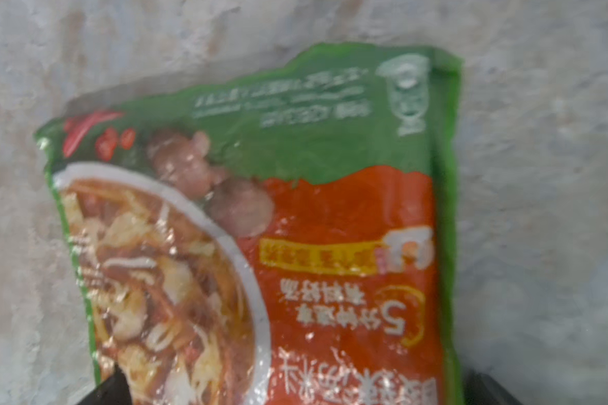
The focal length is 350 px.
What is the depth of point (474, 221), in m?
0.088
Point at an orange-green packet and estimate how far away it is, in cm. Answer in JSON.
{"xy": [258, 200], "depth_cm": 8.6}
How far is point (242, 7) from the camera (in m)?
0.096
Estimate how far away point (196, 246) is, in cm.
9.2
